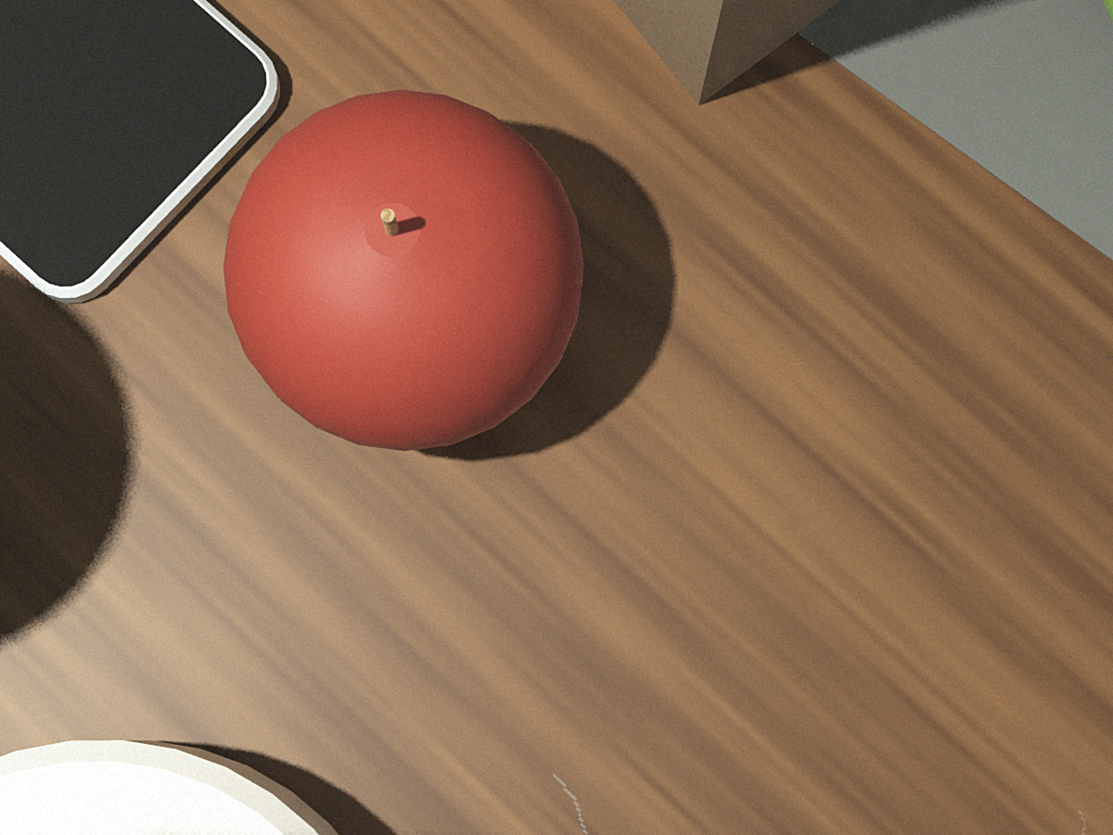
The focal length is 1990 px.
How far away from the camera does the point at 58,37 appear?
431 mm

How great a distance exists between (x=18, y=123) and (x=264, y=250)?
0.289ft

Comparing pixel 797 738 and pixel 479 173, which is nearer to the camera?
pixel 479 173

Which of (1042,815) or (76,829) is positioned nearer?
(76,829)

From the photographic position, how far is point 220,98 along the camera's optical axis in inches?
16.89

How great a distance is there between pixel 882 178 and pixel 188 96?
15.1 centimetres

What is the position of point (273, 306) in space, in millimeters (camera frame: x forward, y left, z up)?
(373, 53, 21)

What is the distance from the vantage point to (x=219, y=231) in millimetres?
433

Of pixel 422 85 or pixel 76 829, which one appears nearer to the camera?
pixel 76 829

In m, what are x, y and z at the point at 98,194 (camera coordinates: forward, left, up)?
(0.426, 0.098, 0.048)

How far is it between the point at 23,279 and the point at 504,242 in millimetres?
122

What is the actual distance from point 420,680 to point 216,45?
143mm

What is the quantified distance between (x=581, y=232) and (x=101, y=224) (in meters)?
0.103

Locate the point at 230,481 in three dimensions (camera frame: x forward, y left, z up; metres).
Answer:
(0.424, 0.069, -0.014)

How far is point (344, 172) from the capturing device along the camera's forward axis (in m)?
0.369

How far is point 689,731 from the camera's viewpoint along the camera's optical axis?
0.416m

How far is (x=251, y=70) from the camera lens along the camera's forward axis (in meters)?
0.430

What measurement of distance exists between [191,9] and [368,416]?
0.112 metres

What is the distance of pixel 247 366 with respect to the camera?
0.428 metres

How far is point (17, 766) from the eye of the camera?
1.250ft

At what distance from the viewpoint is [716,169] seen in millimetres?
435
